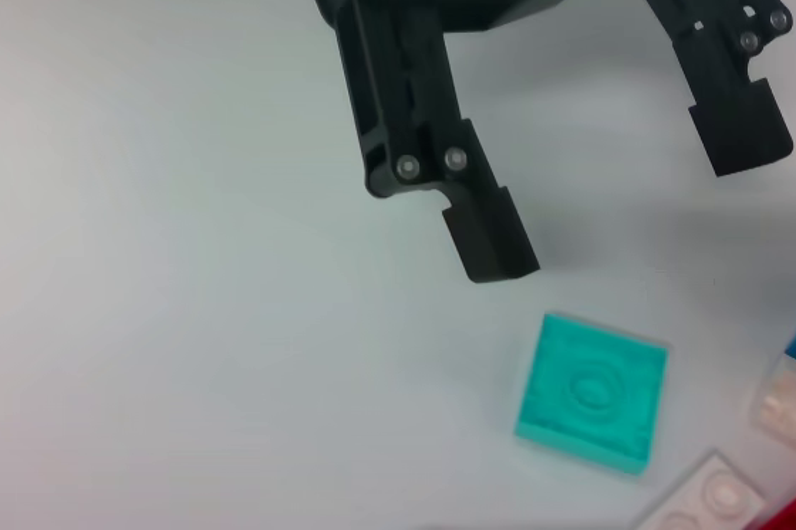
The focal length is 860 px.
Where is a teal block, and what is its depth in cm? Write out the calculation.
Pixel: (592, 392)
Endpoints: (576, 456), (613, 333)
Size in pixels = √((613 − 576)² + (456 − 333)²) = 128 px
Physical size ≈ 3.3 cm
Distance from the camera = focal length × physical size / size in pixels = 860 × 3.3 / 128 = 22.2 cm
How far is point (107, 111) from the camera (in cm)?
28.0
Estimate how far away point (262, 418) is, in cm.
22.2
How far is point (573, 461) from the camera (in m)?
0.215
